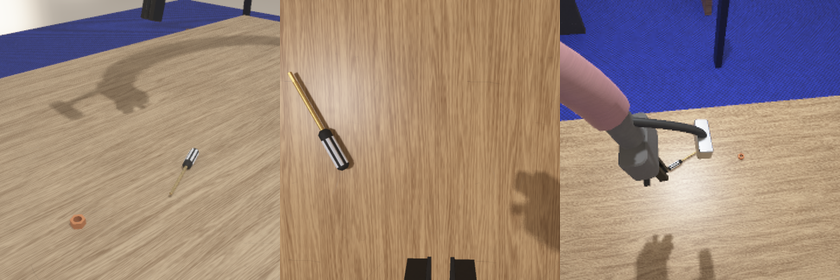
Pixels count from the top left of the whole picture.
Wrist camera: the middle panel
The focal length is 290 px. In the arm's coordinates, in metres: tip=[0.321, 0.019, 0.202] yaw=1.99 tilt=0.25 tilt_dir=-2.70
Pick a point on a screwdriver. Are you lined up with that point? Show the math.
Screwdriver: at (323, 133)
Going straight down, the gripper lands at: (443, 170)
Offset right in the image ≈ -0.120 m
Offset up in the image ≈ 0.038 m
Image right, in the arm's axes = (cos(yaw), sin(yaw)) = (cos(1.99), sin(1.99)) = (-0.407, 0.913)
Image up, in the arm's axes = (-sin(yaw), cos(yaw)) = (-0.913, -0.407)
Move = offset right × image right + offset up × image up = -0.120 × (-0.407, 0.913) + 0.038 × (-0.913, -0.407) = (0.014, -0.125) m
Goal = tip + move = (0.321, 0.019) + (0.014, -0.125) = (0.335, -0.106) m
Distance to move = √(0.014² + (-0.125)²) = 0.126 m
Lined up (within 0.02 m)? 0.126 ≥ 0.02, so no
